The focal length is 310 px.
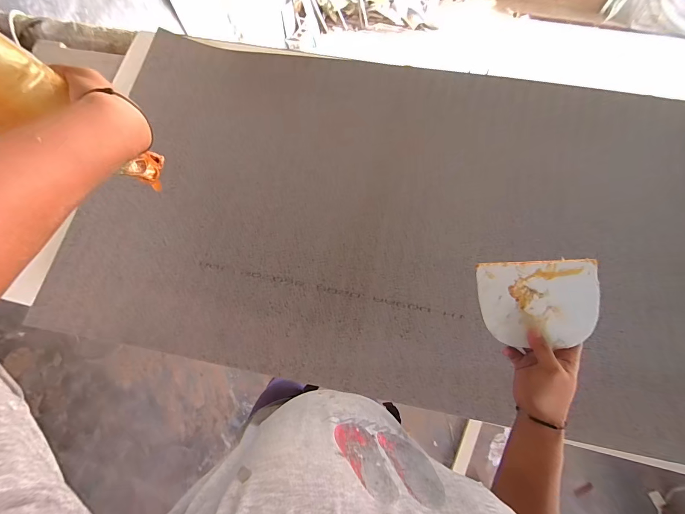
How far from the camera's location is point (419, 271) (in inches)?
25.91

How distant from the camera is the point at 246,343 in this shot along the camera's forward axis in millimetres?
618

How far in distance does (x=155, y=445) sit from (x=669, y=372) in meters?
1.684

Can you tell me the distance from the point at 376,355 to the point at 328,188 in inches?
15.06

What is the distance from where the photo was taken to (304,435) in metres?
0.302

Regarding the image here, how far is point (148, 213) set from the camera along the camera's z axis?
2.336 ft

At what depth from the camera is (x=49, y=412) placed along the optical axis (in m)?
1.348

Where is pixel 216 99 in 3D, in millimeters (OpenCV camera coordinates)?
(-332, -417, 820)

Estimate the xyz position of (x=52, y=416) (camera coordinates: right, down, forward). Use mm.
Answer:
(-1246, 688, 1336)

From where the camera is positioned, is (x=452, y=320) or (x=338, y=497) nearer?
(x=338, y=497)

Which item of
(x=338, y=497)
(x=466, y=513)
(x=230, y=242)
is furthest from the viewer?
(x=230, y=242)

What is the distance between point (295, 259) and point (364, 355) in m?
0.247

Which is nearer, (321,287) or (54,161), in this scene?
(54,161)

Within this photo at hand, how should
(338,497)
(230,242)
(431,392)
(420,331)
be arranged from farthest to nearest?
(230,242)
(420,331)
(431,392)
(338,497)

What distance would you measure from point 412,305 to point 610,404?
0.378 meters

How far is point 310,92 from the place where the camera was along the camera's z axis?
80.4 cm

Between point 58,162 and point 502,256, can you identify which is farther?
point 502,256

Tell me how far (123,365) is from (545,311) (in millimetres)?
1630

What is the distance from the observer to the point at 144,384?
1377 millimetres

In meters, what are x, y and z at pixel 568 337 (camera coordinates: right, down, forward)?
(0.310, 0.110, 0.426)

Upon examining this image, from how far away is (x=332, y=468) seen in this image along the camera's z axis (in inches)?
9.86

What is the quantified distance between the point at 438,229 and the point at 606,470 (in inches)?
55.57

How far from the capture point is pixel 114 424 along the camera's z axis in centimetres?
136.2
